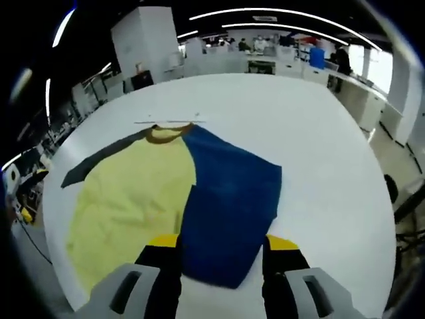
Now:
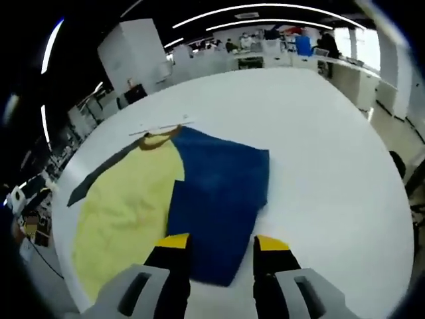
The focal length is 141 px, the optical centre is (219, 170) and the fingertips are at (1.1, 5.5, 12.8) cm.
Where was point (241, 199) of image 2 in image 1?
[254, 210]
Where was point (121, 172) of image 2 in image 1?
[125, 162]
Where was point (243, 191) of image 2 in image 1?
[256, 203]
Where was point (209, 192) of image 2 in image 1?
[222, 199]
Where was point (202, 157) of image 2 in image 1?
[214, 162]
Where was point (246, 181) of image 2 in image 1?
[259, 194]
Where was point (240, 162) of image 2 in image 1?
[253, 173]
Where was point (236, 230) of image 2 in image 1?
[247, 239]
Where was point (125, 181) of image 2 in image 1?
[130, 173]
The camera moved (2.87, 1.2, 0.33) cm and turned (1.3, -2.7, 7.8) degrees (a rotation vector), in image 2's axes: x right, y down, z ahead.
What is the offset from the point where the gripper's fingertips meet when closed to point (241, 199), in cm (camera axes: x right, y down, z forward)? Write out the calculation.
Same point in image 1: (254, 210)
Lens distortion: too large to triangulate
Depth by eye ≈ 14.4 cm
Right of the camera = (x − centre x) × depth / focal length = (241 − 219) × 14.4 / 141 = 2.2 cm
Down from the camera = (y − centre y) × depth / focal length = (199 − 170) × 14.4 / 141 = 3.0 cm
Offset = (right, down, depth) − fingertips = (2.2, 3.0, 14.4) − (1.1, 5.5, 12.8) = (1.1, -2.5, 1.6) cm
Would the fingertips close on that exact spot? no
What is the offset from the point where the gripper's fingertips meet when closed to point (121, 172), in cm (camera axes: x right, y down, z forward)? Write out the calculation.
Same point in image 1: (125, 162)
Lens distortion: too large to triangulate
Depth by eye ≈ 25.6 cm
Right of the camera ≈ -21.3 cm
Down from the camera ≈ 0.5 cm
Offset = (right, down, depth) − fingertips = (-21.3, 0.5, 25.6) − (1.1, 5.5, 12.8) = (-22.4, -5.0, 12.8) cm
Would the fingertips close on that exact spot? no
